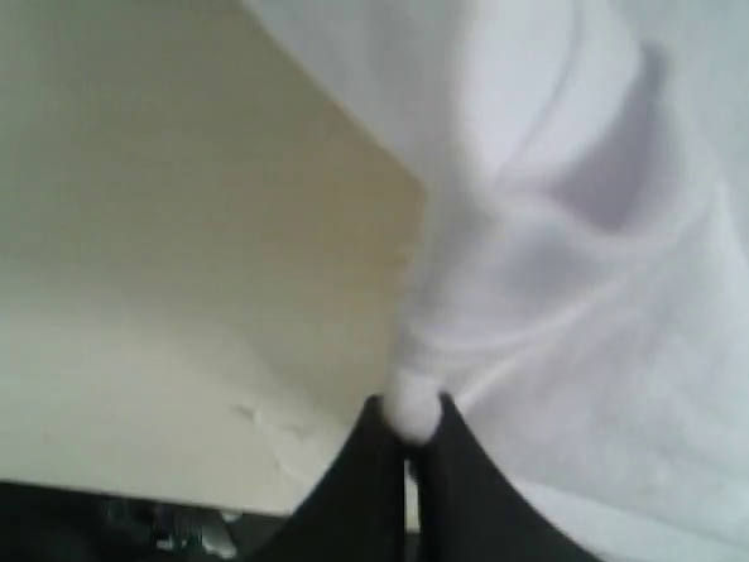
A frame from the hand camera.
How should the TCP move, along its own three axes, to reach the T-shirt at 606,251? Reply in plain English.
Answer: It's 1.7 inches right, 1.1 inches up and 1.3 inches forward in the gripper's frame.
